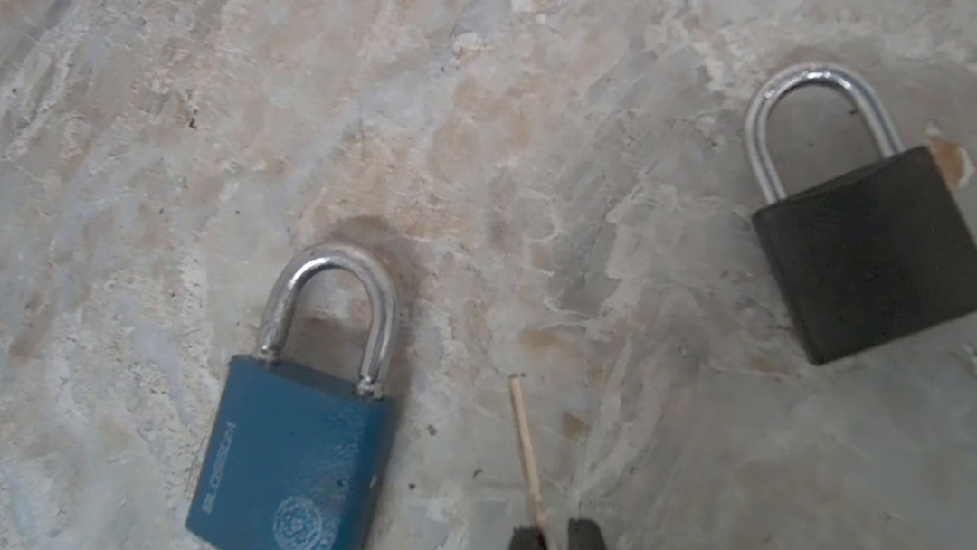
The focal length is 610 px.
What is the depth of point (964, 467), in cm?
10.8
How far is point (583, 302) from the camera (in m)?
0.13
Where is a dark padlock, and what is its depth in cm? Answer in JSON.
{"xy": [870, 246], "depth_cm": 10.7}
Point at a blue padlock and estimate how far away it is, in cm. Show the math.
Location: (303, 431)
Endpoints: (225, 386), (393, 432)
Size in pixels = √((393 - 225)² + (432 - 386)²) = 174 px
Actual size ≈ 3.6 cm
Depth = focal length · actual size / size in pixels = 610 · 3.6 / 174 = 12.6 cm
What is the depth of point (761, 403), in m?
0.12
